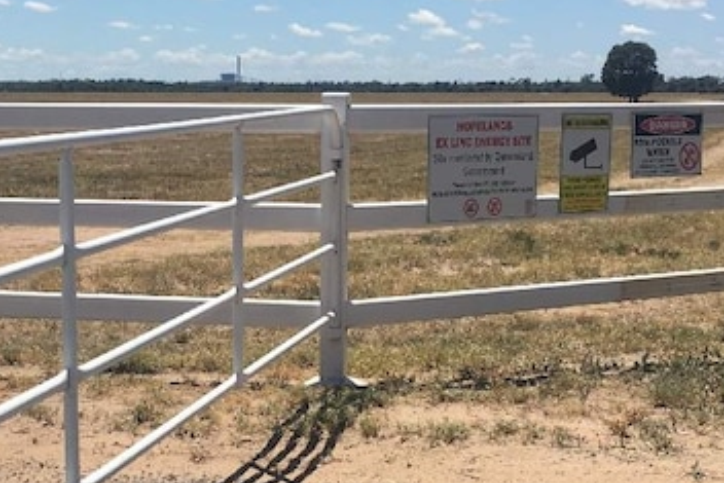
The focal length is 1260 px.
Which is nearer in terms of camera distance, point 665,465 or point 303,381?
point 665,465

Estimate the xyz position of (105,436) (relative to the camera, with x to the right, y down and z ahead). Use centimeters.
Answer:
(-120, 92, 583)

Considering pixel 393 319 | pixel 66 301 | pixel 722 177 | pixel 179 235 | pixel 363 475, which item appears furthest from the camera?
pixel 722 177

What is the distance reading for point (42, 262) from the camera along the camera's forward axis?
13.0ft

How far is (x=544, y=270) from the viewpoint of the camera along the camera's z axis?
12330 millimetres

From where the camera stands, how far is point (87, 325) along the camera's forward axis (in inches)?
368

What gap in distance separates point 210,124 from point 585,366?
10.6ft

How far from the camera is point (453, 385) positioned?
6.87 meters

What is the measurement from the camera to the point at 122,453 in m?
5.26

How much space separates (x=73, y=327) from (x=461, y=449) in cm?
216

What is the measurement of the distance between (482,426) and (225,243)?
10.6 metres

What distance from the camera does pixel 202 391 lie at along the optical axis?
22.1 ft

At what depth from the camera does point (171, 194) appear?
77.0 ft

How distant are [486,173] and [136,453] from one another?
268 centimetres

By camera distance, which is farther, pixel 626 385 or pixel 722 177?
pixel 722 177

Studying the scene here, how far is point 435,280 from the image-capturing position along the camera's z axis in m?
11.9

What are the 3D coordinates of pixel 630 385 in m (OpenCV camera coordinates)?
(1.43, 0.77, 6.83)

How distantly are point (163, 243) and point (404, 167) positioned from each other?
1738 centimetres

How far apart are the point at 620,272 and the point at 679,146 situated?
4769 millimetres

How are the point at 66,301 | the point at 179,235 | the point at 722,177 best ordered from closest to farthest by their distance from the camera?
the point at 66,301 < the point at 179,235 < the point at 722,177

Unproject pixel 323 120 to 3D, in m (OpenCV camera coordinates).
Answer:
(-0.19, -0.61, 6.31)

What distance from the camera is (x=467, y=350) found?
7978 mm

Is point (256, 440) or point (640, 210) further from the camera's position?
point (640, 210)
